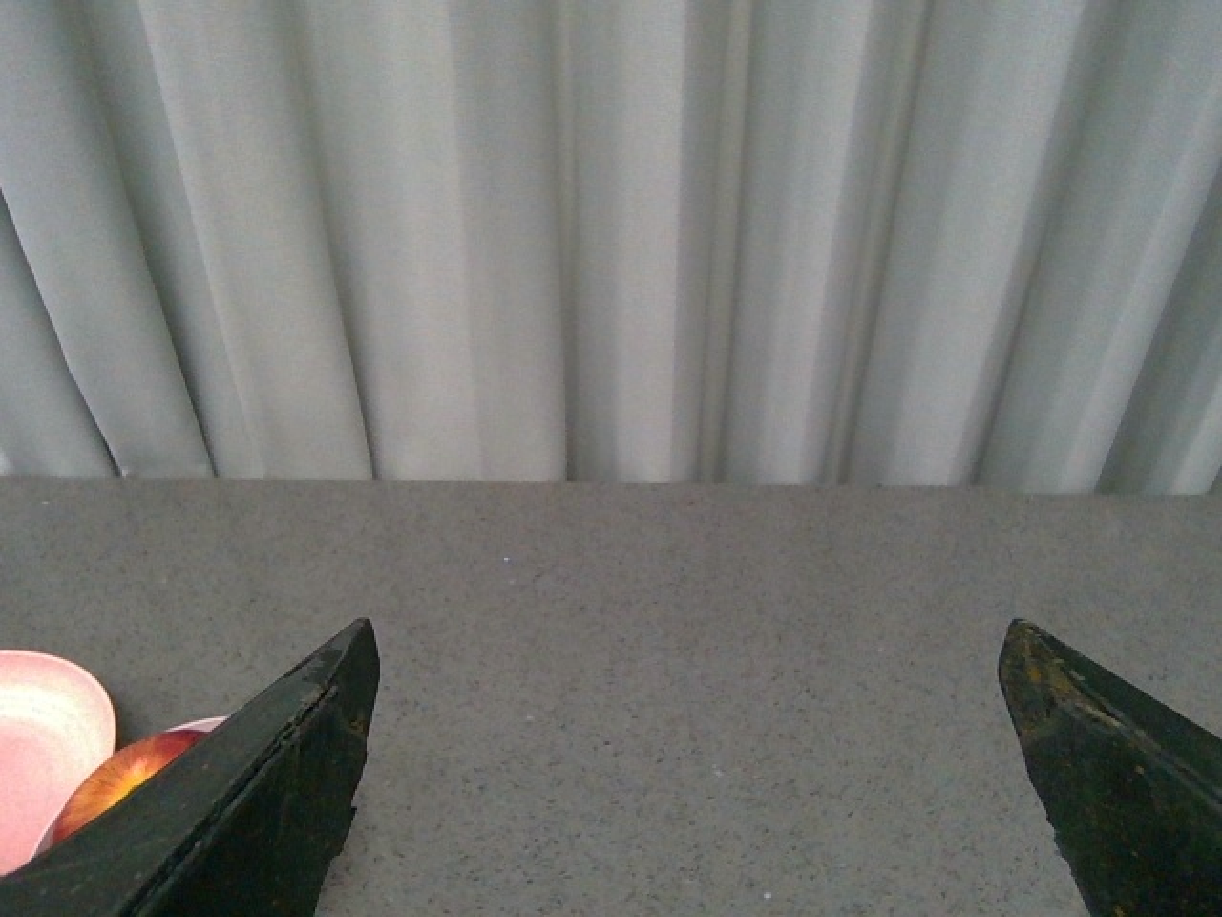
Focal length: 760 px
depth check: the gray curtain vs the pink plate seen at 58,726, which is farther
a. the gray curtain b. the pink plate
a. the gray curtain

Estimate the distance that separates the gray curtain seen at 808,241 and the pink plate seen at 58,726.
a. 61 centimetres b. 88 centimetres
a. 61 centimetres

